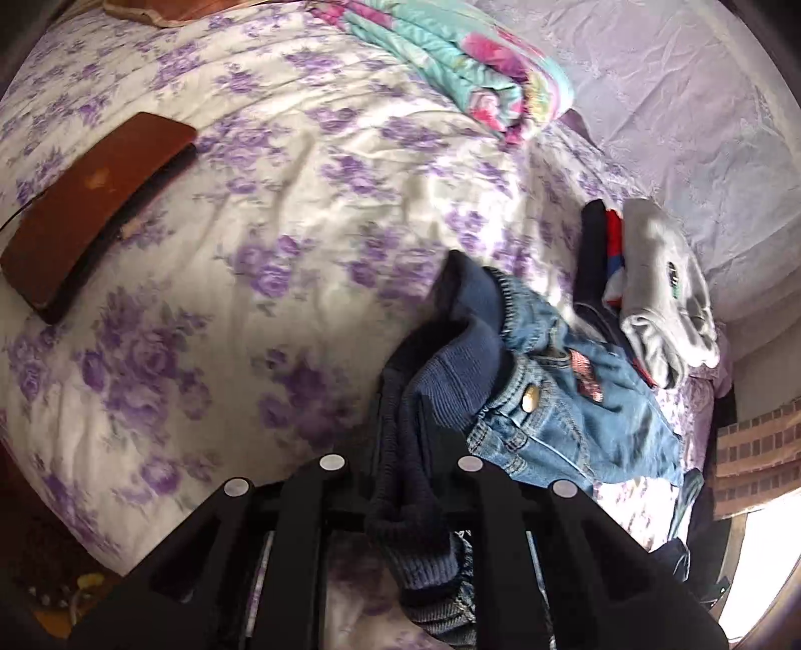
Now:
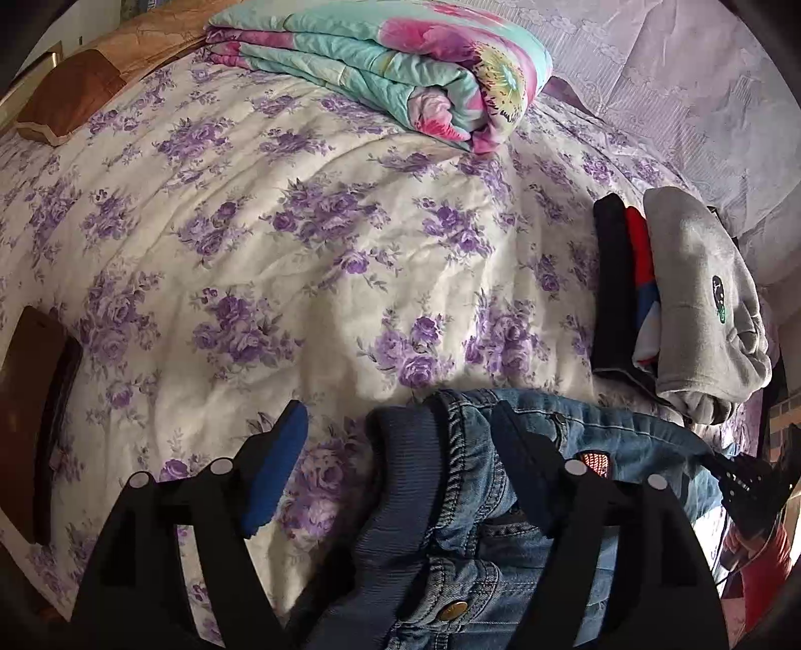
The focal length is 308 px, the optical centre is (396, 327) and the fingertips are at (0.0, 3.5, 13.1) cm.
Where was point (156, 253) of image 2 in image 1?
[288, 116]
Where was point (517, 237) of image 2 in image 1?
[527, 201]
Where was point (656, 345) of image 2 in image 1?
[620, 291]
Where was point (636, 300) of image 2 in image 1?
[607, 265]
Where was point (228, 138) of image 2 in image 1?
[342, 72]
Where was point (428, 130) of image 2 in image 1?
[478, 116]
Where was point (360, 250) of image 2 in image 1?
[439, 164]
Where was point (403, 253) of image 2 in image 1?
[463, 175]
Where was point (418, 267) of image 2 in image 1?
[472, 185]
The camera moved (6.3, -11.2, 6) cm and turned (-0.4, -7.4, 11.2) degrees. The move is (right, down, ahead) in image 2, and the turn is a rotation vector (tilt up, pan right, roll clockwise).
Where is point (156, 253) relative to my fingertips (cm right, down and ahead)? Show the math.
Same point in image 1: (288, 116)
Lens distortion: too large to triangulate
Depth: about 15.3 cm
Right of the camera: about -15.9 cm
Down from the camera: about -4.9 cm
From the fingertips = (right, down, depth) - fingertips = (-15.9, -4.9, 15.3) - (0.0, 3.5, 13.1) = (-15.9, -8.4, 2.2) cm
Between the fingers? no
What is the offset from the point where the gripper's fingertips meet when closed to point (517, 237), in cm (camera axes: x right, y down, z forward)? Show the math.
Same point in image 1: (527, 201)
Lens distortion: too large to triangulate
Depth: about 25.1 cm
Right of the camera: about 10.7 cm
Down from the camera: about -8.0 cm
From the fingertips = (right, down, depth) - fingertips = (10.7, -8.0, 25.1) - (0.0, 3.5, 13.1) = (10.7, -11.5, 12.0) cm
Between the fingers? no
